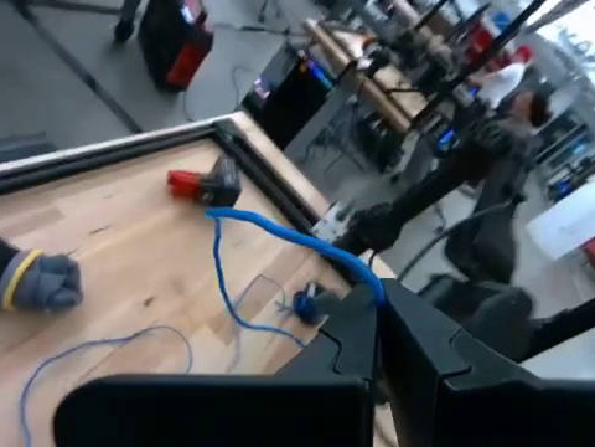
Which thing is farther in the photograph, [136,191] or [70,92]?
[70,92]

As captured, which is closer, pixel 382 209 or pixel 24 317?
pixel 24 317

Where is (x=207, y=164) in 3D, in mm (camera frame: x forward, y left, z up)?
(782, 168, 112)

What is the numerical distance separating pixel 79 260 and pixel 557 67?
5300mm

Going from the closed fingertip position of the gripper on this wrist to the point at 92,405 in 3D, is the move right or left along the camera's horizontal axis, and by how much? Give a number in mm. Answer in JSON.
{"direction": "left", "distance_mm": 39}

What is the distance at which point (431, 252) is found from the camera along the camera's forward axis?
3.056m

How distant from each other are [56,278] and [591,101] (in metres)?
5.361

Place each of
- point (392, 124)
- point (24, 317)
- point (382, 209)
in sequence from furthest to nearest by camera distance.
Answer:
point (392, 124) → point (382, 209) → point (24, 317)

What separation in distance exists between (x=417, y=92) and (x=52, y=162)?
2.304m

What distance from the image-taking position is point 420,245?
301.9 centimetres

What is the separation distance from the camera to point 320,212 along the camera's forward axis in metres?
0.908

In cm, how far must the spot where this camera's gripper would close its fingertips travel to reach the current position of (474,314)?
26.1

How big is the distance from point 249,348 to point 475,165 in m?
0.437

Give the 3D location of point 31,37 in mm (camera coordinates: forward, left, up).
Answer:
(1879, 1165, 817)

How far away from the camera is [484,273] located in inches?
15.61

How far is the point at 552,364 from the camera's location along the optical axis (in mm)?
3095

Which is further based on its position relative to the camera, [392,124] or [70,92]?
[392,124]

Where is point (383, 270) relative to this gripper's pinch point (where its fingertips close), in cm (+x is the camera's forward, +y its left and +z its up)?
(83.0, -18.5, -9.0)

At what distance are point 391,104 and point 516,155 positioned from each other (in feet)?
5.406

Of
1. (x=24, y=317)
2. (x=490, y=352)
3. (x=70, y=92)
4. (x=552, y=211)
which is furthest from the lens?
(x=552, y=211)

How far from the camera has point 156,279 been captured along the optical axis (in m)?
0.558

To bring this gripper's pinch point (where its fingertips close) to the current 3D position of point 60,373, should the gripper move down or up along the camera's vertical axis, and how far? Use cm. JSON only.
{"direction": "down", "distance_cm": 13.0}

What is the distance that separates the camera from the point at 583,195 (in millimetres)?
4361

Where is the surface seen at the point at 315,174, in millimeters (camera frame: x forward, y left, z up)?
(2683, -125, 326)

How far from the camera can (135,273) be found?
21.47 inches

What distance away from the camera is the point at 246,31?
3532mm

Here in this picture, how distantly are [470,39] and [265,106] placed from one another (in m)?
1.906
